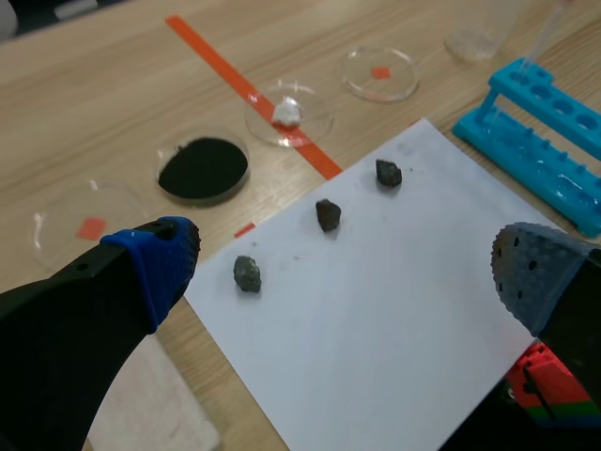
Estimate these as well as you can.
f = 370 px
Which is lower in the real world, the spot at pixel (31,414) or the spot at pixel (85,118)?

the spot at pixel (85,118)

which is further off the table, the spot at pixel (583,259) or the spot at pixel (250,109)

the spot at pixel (583,259)

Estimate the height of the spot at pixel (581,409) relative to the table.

2.2 cm

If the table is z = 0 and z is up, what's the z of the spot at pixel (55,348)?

20.8 cm

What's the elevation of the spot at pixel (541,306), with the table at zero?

19.1 cm

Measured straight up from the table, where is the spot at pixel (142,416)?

1.5 cm

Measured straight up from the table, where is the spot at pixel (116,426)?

1.5 cm

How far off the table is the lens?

27.6 cm

